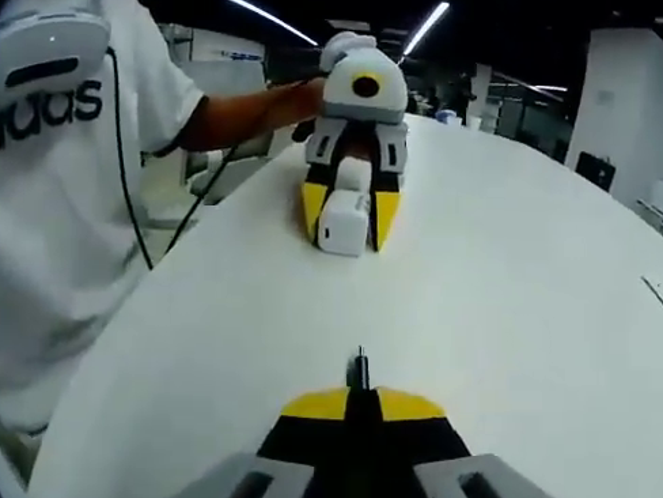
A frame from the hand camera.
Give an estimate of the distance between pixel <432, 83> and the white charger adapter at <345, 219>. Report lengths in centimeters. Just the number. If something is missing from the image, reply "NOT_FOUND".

665.0

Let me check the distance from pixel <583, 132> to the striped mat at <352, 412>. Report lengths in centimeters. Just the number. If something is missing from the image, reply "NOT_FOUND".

NOT_FOUND

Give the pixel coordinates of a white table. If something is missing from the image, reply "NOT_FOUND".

<550, 302>

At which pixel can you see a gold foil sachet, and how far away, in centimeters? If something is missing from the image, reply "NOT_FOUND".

NOT_FOUND

